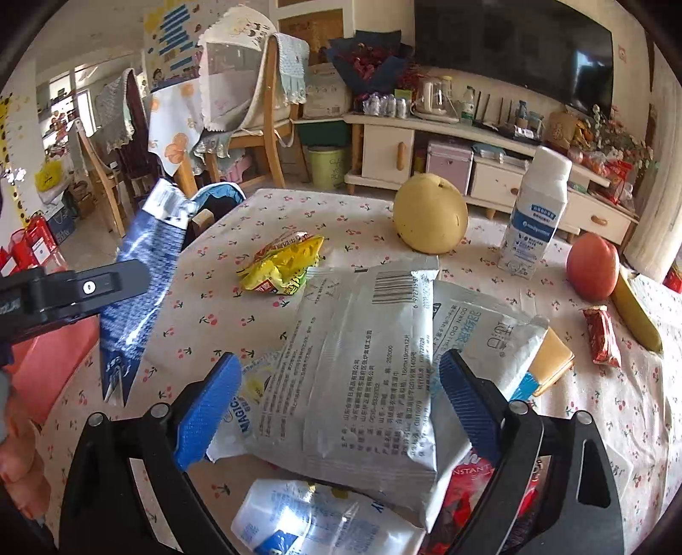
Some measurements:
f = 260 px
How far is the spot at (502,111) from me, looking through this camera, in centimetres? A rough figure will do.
102 cm
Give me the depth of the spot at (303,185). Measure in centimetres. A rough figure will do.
149 cm
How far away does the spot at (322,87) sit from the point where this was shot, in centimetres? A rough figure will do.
113 cm
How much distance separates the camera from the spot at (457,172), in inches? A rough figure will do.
42 in
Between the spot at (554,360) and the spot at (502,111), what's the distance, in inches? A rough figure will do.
60 in
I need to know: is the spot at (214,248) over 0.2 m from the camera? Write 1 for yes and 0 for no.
1
